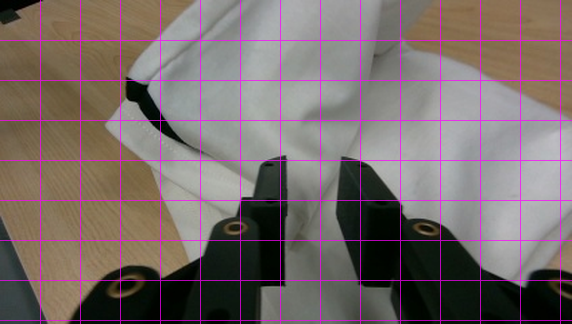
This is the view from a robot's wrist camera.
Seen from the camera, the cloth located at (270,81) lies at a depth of 116mm.
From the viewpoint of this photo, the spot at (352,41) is 124mm away.
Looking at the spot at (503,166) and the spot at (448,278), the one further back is the spot at (503,166).
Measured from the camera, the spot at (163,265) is 132mm away.
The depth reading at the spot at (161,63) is 116mm.
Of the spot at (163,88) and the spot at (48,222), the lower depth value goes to the spot at (163,88).
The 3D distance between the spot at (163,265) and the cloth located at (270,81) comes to 94mm.
